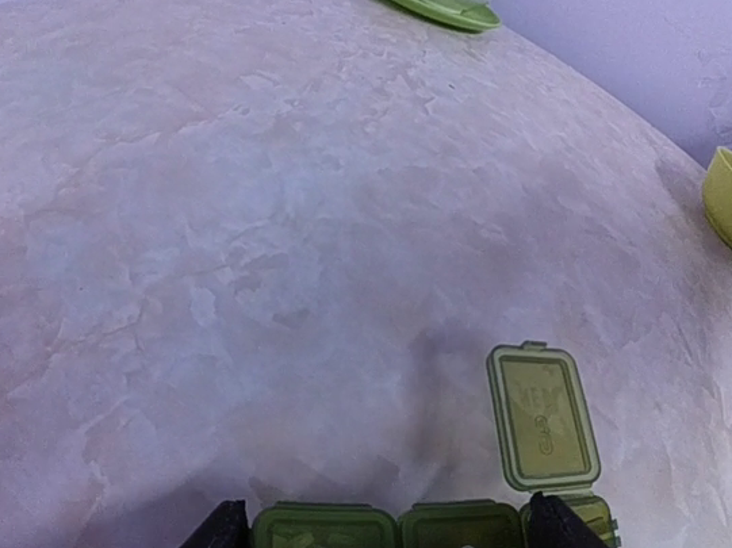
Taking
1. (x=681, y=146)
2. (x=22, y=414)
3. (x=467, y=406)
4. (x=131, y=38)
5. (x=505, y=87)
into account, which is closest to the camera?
(x=22, y=414)

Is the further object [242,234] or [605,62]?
[605,62]

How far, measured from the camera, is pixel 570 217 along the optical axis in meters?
0.24

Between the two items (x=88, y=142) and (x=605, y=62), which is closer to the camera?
(x=88, y=142)

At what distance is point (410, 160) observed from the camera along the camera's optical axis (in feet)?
0.73

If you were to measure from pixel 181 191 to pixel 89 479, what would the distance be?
0.10 m

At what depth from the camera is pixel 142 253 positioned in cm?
14.2

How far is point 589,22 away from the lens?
1.654ft

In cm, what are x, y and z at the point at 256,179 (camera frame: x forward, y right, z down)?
(18.1, -4.3, -3.7)

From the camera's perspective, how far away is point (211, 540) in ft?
0.25

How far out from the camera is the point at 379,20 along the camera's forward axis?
0.36m

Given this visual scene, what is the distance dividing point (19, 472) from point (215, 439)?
5.3 cm

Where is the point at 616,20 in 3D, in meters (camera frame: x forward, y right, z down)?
(0.482, 0.308, -0.319)

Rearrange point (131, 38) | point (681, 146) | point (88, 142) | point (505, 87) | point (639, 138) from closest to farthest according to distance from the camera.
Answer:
point (88, 142), point (131, 38), point (505, 87), point (639, 138), point (681, 146)

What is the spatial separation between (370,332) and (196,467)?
6.8 centimetres

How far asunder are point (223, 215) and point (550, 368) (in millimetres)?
118

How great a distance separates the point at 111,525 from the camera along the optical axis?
0.293ft

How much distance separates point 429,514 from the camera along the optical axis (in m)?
0.09

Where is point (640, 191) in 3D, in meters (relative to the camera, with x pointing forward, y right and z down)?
(0.308, 0.201, -0.062)

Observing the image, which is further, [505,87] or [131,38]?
[505,87]

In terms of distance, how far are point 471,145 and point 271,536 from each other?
227mm

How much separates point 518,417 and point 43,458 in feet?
0.39

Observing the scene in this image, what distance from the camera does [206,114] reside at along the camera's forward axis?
199mm
